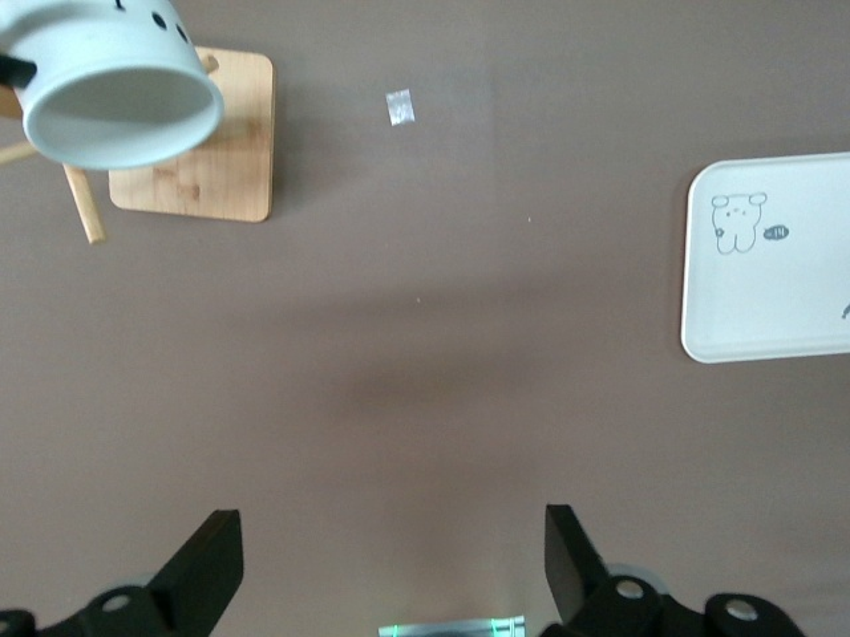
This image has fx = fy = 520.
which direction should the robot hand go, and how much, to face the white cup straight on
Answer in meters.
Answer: left: 0.176 m, up: 0.188 m
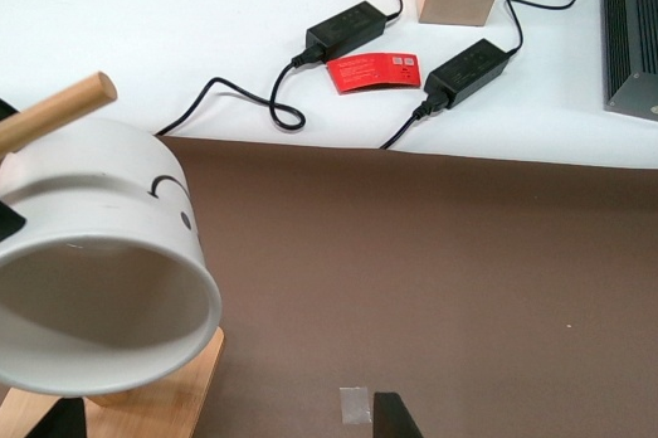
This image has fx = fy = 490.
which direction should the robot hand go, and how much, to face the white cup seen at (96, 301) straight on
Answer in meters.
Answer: left: 0.070 m, up: 0.018 m
